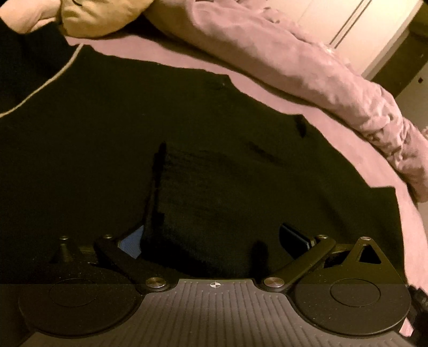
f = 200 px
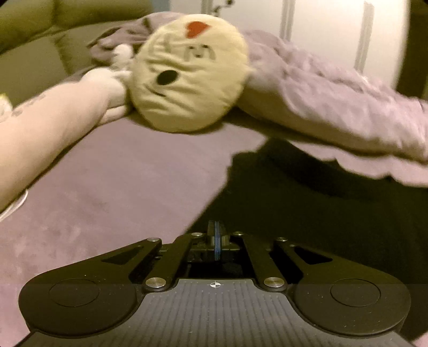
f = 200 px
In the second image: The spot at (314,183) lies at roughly 0.243 m from the camera.
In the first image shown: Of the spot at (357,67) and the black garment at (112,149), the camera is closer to the black garment at (112,149).
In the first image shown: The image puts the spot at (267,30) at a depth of 0.324 m.
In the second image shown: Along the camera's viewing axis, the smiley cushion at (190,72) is 0.341 m out.
